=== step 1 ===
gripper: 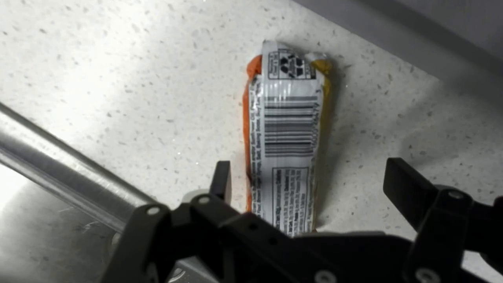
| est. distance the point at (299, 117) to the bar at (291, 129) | 0.7 cm |
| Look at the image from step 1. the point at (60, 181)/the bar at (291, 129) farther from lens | the point at (60, 181) |
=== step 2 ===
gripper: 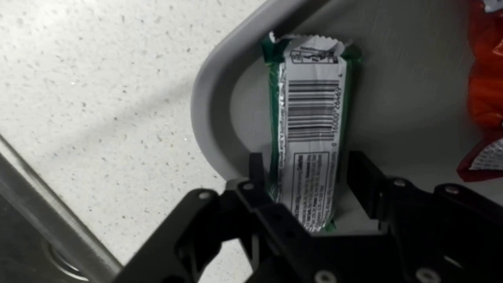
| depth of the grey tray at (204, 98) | 15.9 cm |
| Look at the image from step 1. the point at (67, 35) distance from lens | 15.4 cm |
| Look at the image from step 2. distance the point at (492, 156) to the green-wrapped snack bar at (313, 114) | 8.4 cm |
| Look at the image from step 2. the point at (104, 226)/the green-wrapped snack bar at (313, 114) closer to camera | the green-wrapped snack bar at (313, 114) |
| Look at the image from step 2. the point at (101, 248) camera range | 25.1 cm |
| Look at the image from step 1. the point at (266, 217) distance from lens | 16.4 cm |
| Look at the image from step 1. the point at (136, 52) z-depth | 15.5 cm |
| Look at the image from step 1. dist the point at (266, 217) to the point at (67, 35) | 14.7 cm |
